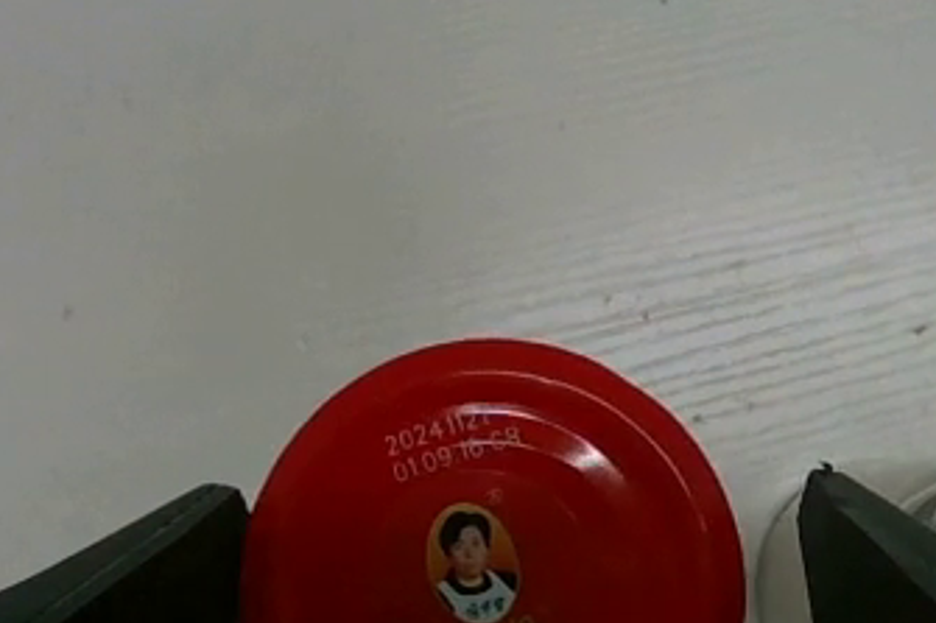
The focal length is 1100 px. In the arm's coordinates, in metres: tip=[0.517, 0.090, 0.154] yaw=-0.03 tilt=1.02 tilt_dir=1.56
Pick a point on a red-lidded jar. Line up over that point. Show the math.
Red-lidded jar: pixel (493, 576)
Going straight down, the gripper lands at: (521, 506)
Gap right in the image ≈ -0.003 m
Gap up in the image ≈ -0.009 m
Image right, in the arm's axes = (cos(yaw), sin(yaw)) = (cos(-0.03), sin(-0.03)) = (1.000, -0.030)
Image up, in the arm's axes = (-sin(yaw), cos(yaw)) = (0.030, 1.000)
Move = gap right · image right + gap up · image up = -0.003 · (1.000, -0.030) + (-0.009) · (0.030, 1.000) = (-0.003, -0.009) m
Target = tip + move = (0.517, 0.090) + (-0.003, -0.009) = (0.514, 0.081) m
Length of the move = √((-0.003)² + (-0.009)²) = 0.009 m
Already lined up (within 0.02 m)? 0.009 < 0.02, so yes
